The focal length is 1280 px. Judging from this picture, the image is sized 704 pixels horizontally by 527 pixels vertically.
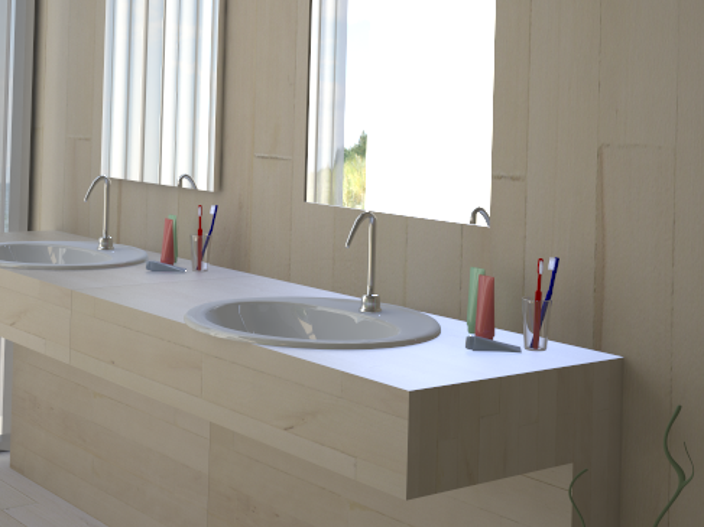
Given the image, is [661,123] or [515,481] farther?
[515,481]

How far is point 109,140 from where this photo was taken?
12.9ft

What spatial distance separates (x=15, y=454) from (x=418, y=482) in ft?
8.09

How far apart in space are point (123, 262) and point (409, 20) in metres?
1.10

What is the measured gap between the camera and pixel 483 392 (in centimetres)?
222

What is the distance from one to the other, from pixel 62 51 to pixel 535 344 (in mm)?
2348

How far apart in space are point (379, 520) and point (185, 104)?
1.34m

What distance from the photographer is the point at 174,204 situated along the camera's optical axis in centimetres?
369

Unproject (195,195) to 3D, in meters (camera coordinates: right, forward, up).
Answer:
(-0.44, 3.60, 0.19)

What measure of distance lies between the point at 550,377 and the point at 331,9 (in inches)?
46.5

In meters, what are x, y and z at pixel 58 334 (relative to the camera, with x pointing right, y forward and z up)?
(-0.70, 3.11, -0.17)

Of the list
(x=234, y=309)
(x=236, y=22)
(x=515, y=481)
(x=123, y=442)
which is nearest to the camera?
(x=515, y=481)

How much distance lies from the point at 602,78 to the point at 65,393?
86.1 inches

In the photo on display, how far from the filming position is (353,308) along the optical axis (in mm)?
2828

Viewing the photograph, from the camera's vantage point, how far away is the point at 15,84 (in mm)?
4249

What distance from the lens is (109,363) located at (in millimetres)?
2911

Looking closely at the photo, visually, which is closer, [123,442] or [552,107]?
[552,107]

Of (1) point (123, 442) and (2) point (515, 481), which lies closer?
(2) point (515, 481)

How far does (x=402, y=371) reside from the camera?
88.8 inches

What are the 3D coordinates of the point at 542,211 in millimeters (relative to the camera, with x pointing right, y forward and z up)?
(381, 2575, 105)

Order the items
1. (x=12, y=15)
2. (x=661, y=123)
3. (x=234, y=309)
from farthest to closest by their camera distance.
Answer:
(x=12, y=15), (x=234, y=309), (x=661, y=123)

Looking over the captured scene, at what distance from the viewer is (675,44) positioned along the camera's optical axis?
229 cm

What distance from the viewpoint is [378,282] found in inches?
118
